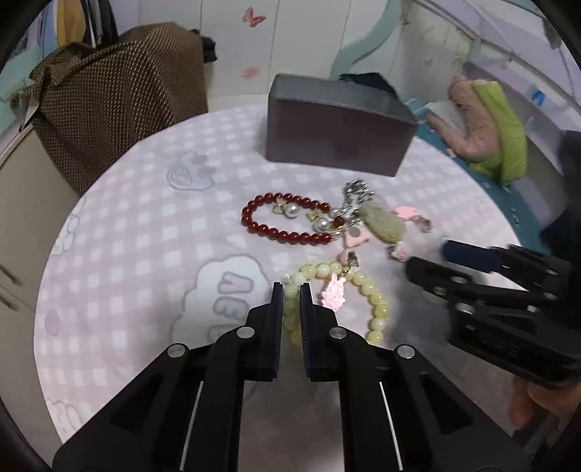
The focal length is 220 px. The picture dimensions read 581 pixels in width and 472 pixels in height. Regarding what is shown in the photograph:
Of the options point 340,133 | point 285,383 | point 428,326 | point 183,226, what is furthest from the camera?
point 340,133

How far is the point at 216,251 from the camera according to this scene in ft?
0.48

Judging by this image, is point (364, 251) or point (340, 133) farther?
point (340, 133)

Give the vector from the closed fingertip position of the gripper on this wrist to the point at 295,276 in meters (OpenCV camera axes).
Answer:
(0.003, -0.008, 0.008)

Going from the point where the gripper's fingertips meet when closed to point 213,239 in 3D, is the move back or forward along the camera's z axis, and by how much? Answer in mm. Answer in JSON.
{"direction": "forward", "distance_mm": 21}

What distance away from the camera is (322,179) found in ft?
0.66

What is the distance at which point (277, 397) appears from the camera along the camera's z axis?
0.10 metres

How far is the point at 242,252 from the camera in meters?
0.15

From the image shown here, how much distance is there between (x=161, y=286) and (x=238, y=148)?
0.522 feet

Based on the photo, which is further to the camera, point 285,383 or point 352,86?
point 352,86

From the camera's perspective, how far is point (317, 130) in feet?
0.59

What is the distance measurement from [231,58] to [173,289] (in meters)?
1.28

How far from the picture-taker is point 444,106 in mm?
954

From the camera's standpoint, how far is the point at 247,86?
107.5cm

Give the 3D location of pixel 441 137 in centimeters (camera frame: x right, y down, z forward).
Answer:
(89.7, -57.6, 101.6)

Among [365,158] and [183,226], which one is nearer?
[183,226]

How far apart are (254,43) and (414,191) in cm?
121.9

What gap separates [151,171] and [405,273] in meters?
0.25

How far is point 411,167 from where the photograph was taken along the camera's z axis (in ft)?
0.79

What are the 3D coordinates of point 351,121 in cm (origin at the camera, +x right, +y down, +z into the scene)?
(5.2, -9.7, 17.2)

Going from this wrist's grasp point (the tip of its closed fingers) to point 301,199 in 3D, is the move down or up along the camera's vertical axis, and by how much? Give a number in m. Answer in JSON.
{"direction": "up", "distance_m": 0.062}

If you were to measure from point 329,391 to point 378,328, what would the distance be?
5.0 cm

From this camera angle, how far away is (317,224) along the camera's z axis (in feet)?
0.54

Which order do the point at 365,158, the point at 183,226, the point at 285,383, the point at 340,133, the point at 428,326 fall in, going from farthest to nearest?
1. the point at 365,158
2. the point at 340,133
3. the point at 183,226
4. the point at 428,326
5. the point at 285,383

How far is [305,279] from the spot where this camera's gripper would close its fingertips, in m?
0.01

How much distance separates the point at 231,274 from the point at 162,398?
0.10 m

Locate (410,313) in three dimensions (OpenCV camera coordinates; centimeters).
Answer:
(8.3, 5.6, 13.1)
